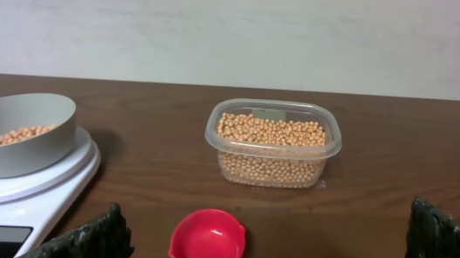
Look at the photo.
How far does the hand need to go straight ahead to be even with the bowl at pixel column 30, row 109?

approximately 246 millimetres

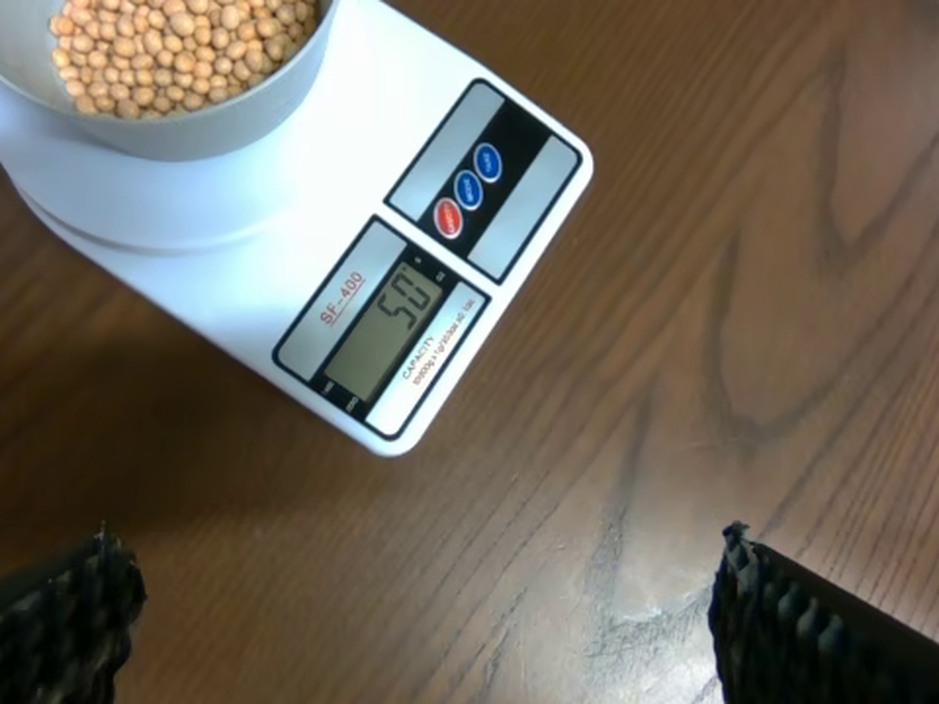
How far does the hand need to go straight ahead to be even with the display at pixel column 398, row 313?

approximately 149 millimetres

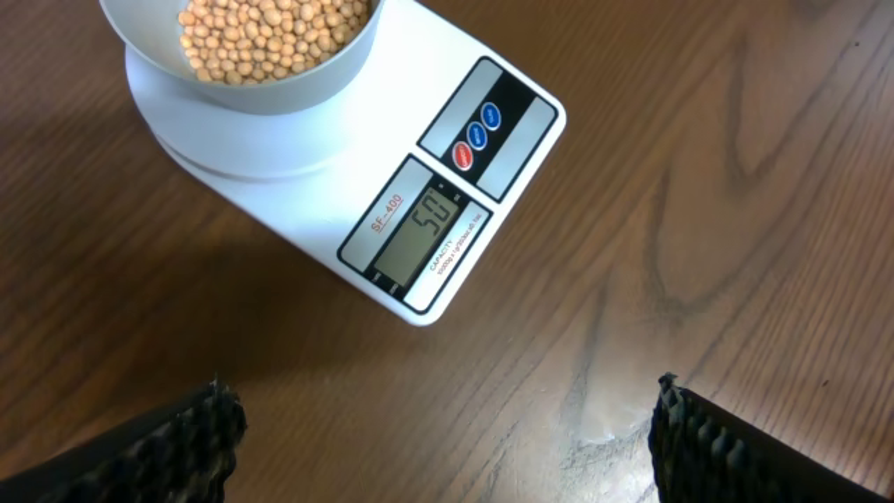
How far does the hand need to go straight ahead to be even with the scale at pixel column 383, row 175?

approximately 159 millimetres

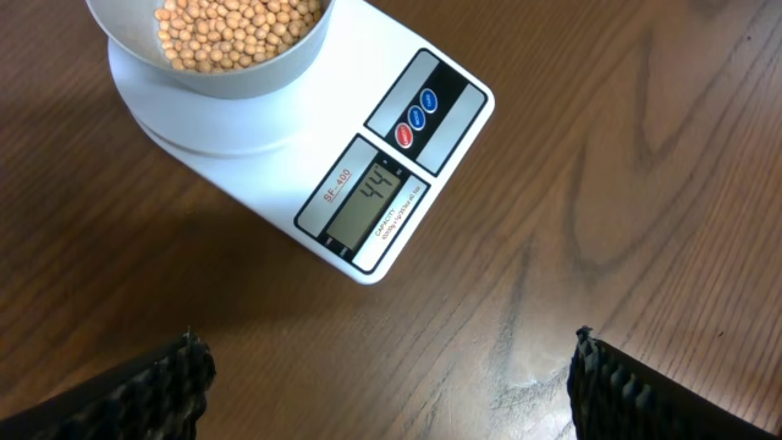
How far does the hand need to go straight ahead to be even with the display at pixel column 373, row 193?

approximately 149 millimetres

